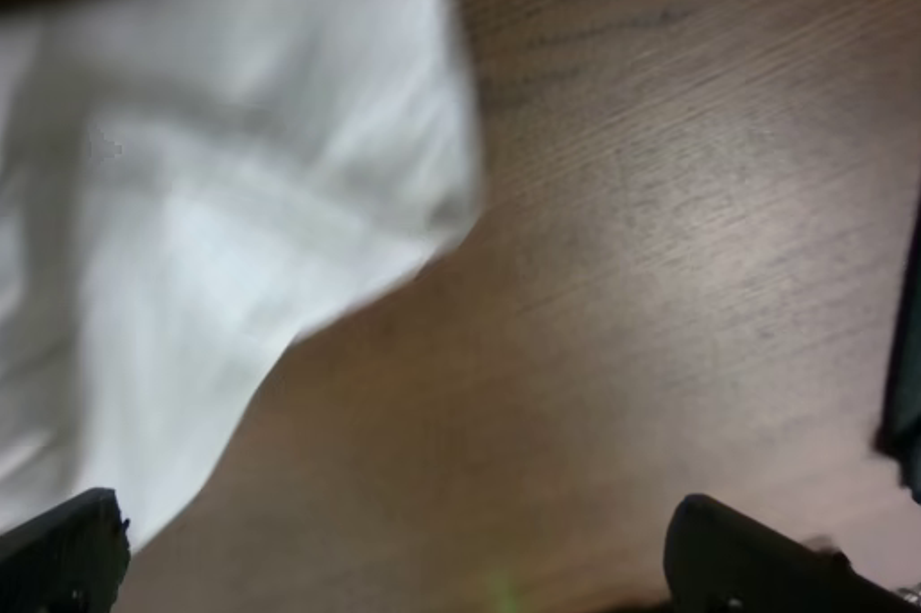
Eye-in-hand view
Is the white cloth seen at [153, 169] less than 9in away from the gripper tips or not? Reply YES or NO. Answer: YES.
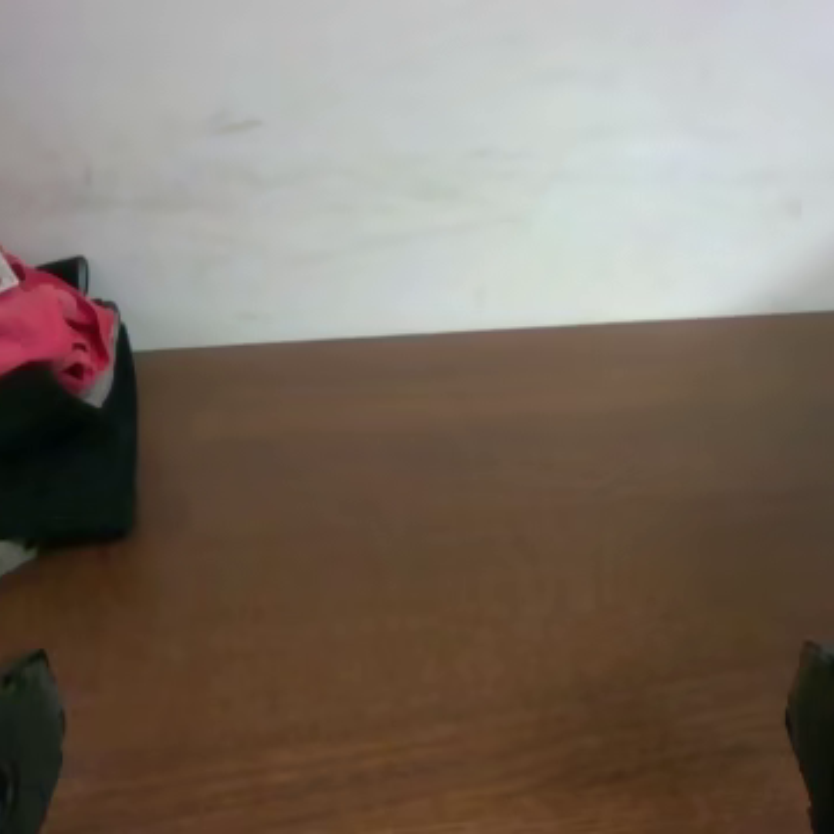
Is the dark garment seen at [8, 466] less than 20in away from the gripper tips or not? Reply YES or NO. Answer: YES.
